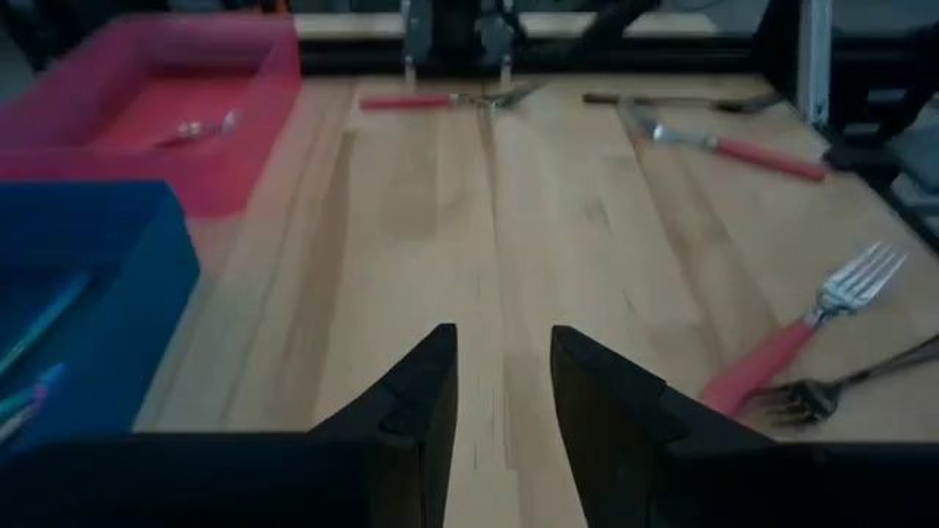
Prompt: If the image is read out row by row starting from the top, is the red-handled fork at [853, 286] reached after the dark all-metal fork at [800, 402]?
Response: no

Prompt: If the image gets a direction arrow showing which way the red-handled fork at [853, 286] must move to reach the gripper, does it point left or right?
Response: left

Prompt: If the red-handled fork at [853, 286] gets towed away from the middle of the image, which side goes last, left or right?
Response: left

